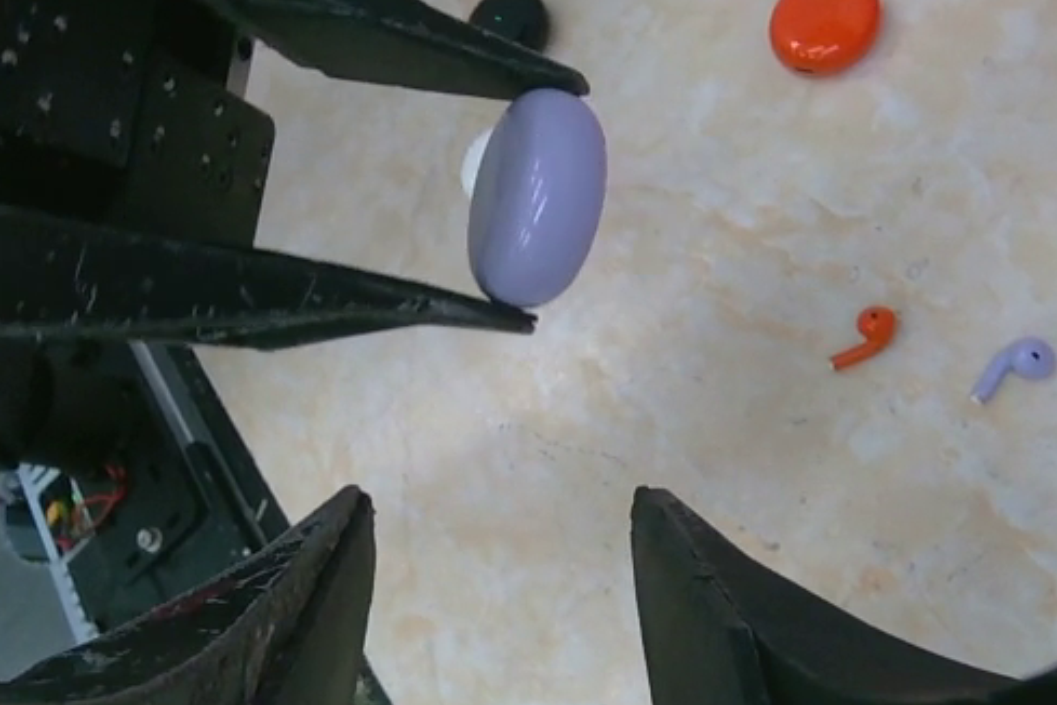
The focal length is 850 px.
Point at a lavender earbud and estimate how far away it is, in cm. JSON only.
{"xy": [1014, 362], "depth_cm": 32.5}
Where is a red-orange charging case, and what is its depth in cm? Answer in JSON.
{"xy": [824, 20], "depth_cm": 38.0}
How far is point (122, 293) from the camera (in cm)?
15.1
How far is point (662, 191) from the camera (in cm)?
41.4
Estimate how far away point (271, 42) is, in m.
0.197
